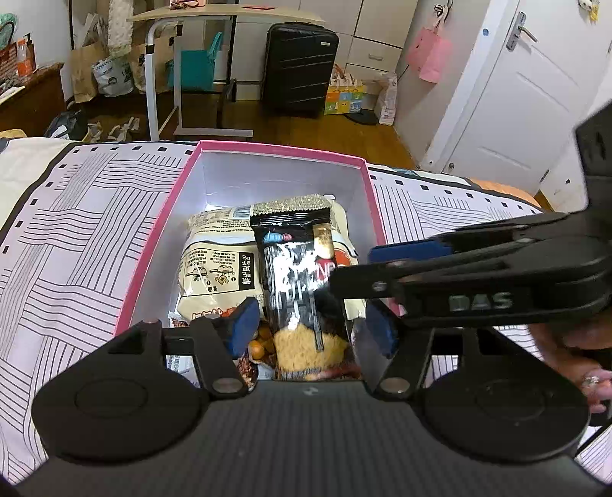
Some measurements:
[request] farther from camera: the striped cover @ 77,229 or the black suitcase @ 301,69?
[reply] the black suitcase
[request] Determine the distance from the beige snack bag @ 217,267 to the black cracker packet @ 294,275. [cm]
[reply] approximately 6.5 centimeters
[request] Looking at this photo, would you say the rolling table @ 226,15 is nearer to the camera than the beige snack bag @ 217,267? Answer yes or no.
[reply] no
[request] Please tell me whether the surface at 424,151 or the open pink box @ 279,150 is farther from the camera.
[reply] the surface at 424,151
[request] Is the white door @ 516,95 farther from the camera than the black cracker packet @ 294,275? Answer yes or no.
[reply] yes
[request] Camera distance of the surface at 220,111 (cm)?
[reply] approximately 122.0 centimeters
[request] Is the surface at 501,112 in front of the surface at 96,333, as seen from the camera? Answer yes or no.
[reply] no
